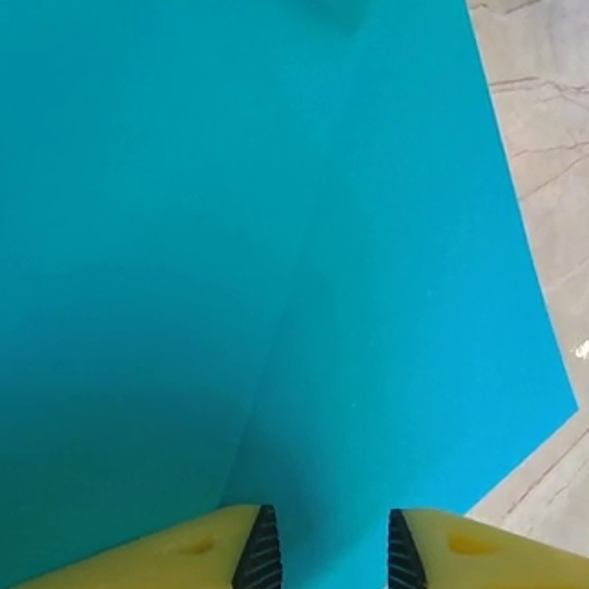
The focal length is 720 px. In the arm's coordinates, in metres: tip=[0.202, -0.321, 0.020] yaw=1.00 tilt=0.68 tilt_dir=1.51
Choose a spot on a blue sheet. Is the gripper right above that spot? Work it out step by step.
Blue sheet: pixel (137, 236)
Where the gripper would land: (302, 525)
Offset right in the image ≈ -0.022 m
Offset up in the image ≈ 0.042 m
Image right, in the arm's axes = (cos(yaw), sin(yaw)) = (cos(1.00), sin(1.00)) = (0.540, 0.841)
Image up, in the arm's axes = (-sin(yaw), cos(yaw)) = (-0.841, 0.540)
Move = offset right * image right + offset up * image up = -0.022 * (0.540, 0.841) + 0.042 * (-0.841, 0.540) = (-0.047, 0.004) m
Target = tip + move = (0.202, -0.321) + (-0.047, 0.004) = (0.155, -0.317) m
Distance to move = sqrt((-0.047)^2 + 0.004^2) = 0.047 m
Lined up (within 0.02 m)? 0.047 >= 0.02, so no
